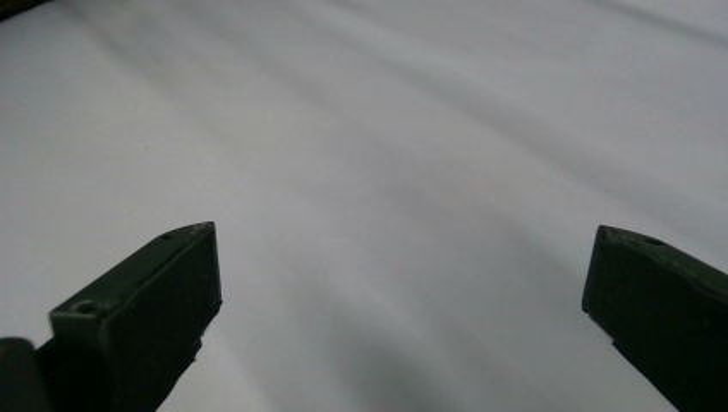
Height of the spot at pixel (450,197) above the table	0.0 inches
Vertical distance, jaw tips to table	1.7 inches
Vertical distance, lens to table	5.6 inches
